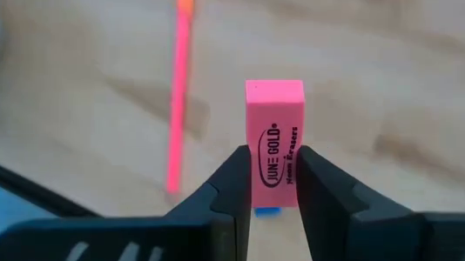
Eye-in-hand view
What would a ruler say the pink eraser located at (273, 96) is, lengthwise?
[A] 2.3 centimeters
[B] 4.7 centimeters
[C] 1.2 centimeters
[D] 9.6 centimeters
B
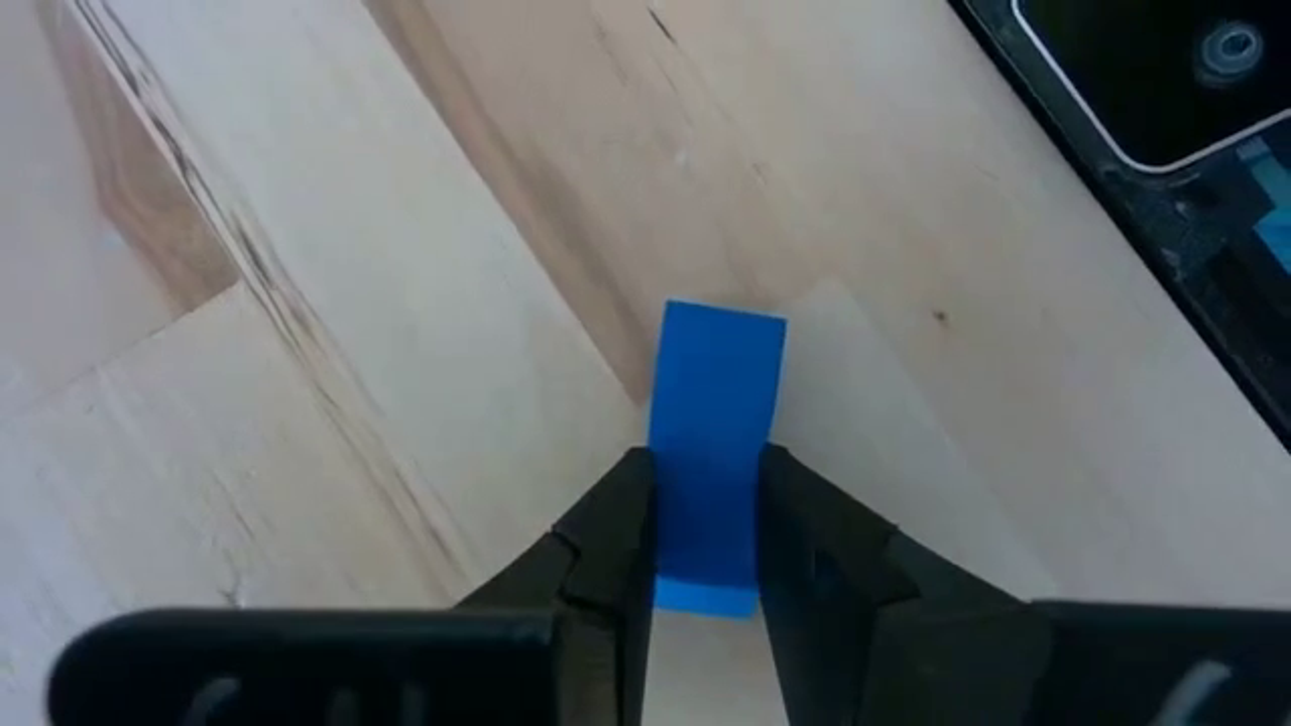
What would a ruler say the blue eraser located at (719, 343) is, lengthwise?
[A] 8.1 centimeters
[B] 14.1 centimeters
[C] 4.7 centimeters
C
